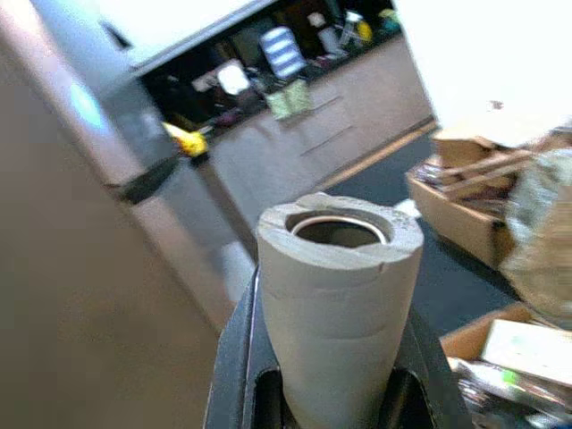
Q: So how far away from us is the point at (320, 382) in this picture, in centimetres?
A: Approx. 6.1 centimetres.
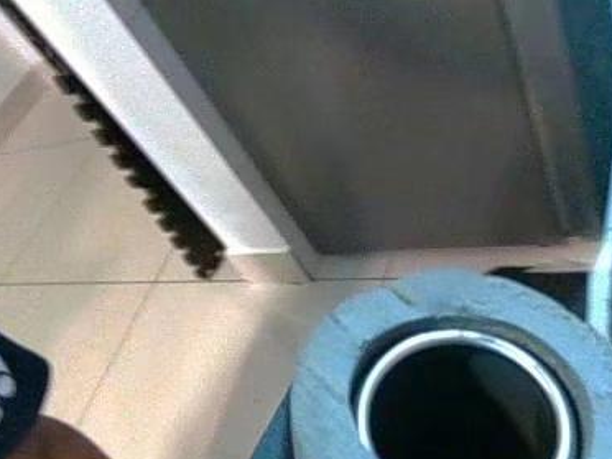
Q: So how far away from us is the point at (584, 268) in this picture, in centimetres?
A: Approx. 97.4 centimetres.
